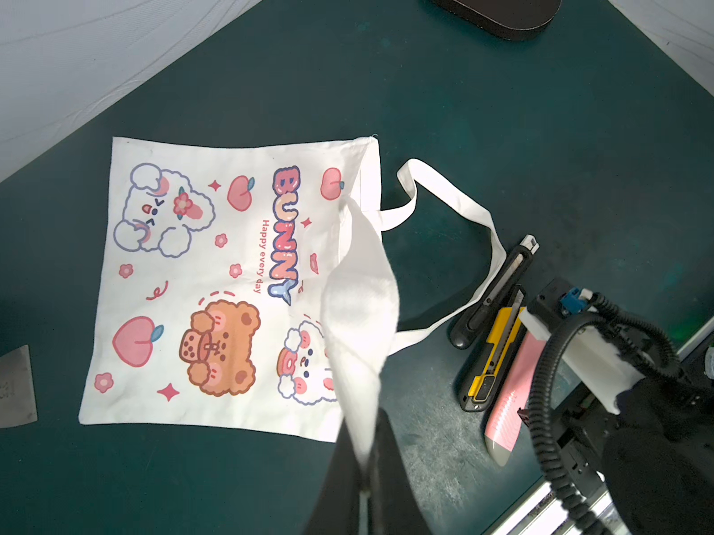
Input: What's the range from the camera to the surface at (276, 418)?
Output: about 36.7 cm
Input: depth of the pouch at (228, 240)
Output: about 40.4 cm
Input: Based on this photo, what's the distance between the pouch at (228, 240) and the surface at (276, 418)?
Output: about 22.0 cm
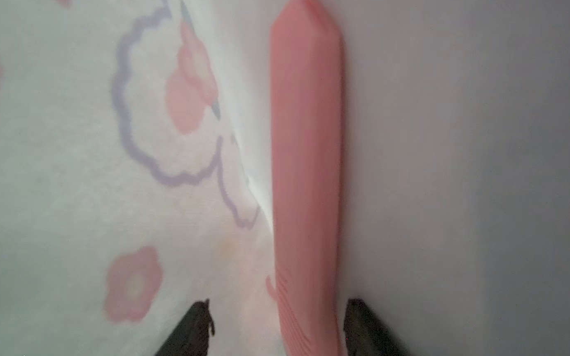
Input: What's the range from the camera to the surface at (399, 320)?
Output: about 7.9 cm
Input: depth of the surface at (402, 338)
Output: about 8.0 cm
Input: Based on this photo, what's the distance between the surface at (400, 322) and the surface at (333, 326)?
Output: about 3.2 cm
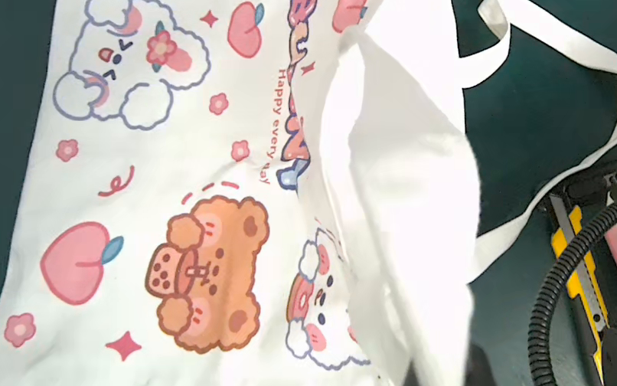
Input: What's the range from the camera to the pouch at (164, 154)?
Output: about 48.6 cm
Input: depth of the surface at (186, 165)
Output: about 48.0 cm
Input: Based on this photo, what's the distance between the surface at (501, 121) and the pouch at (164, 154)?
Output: about 28.7 cm
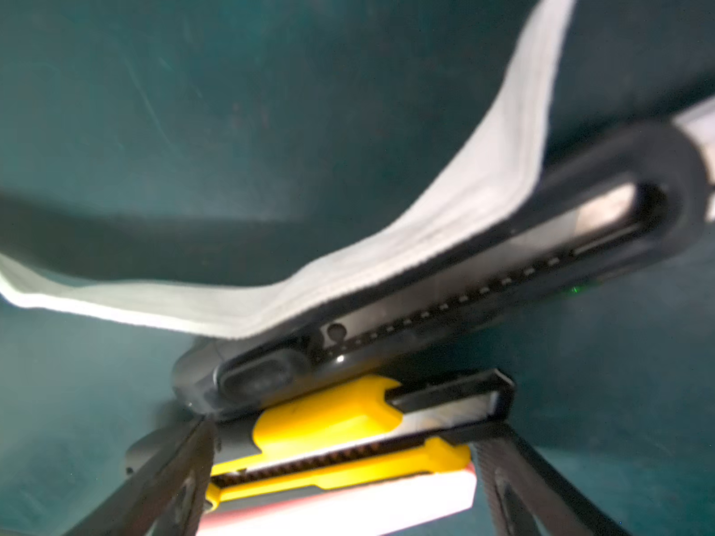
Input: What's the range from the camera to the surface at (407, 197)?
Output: about 7.7 cm
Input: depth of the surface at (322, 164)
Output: about 7.7 cm
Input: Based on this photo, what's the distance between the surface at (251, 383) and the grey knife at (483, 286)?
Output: about 6.6 cm
